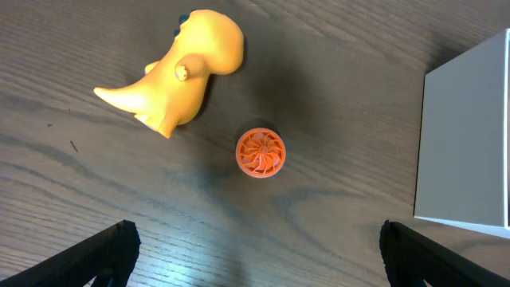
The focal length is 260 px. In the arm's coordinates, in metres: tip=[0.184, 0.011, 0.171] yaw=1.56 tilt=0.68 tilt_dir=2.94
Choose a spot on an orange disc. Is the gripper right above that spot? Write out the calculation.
Orange disc: pixel (260, 147)
Spot straight below the gripper: (230, 210)
Gap right in the image ~ 0.027 m
Gap up in the image ~ 0.062 m
Image right, in the arm's axes = (cos(yaw), sin(yaw)) = (cos(1.56), sin(1.56)) = (0.011, 1.000)
Image up, in the arm's axes = (-sin(yaw), cos(yaw)) = (-1.000, 0.011)
Move = gap right * image right + gap up * image up = 0.027 * (0.011, 1.000) + 0.062 * (-1.000, 0.011) = (-0.062, 0.028) m
New position = tip + move = (0.184, 0.011) + (-0.062, 0.028) = (0.122, 0.039) m
Distance to move = sqrt((-0.062)**2 + 0.028**2) = 0.068 m
Lined up (within 0.02 m)? 0.068 >= 0.02, so no
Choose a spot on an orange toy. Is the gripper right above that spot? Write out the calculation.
Orange toy: pixel (163, 98)
Spot straight below the gripper: (230, 210)
Gap right in the image ~ -0.064 m
Gap up in the image ~ 0.097 m
Image right, in the arm's axes = (cos(yaw), sin(yaw)) = (cos(1.56), sin(1.56)) = (0.011, 1.000)
Image up, in the arm's axes = (-sin(yaw), cos(yaw)) = (-1.000, 0.011)
Move = gap right * image right + gap up * image up = -0.064 * (0.011, 1.000) + 0.097 * (-1.000, 0.011) = (-0.098, -0.063) m
New position = tip + move = (0.184, 0.011) + (-0.098, -0.063) = (0.086, -0.052) m
Distance to move = sqrt((-0.098)**2 + (-0.063)**2) = 0.117 m
Lined up (within 0.02 m)? 0.117 >= 0.02, so no
